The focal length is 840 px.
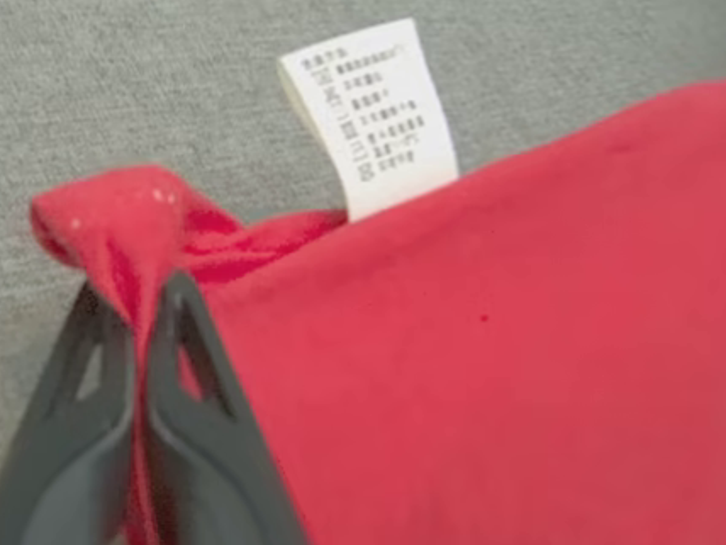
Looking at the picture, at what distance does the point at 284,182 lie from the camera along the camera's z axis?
177 mm

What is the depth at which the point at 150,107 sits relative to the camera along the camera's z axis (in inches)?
6.66

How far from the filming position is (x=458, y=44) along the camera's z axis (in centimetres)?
23.9

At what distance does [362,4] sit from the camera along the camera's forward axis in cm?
22.7

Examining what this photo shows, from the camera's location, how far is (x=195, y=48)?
186 millimetres

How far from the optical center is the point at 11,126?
149mm

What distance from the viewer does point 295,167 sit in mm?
182
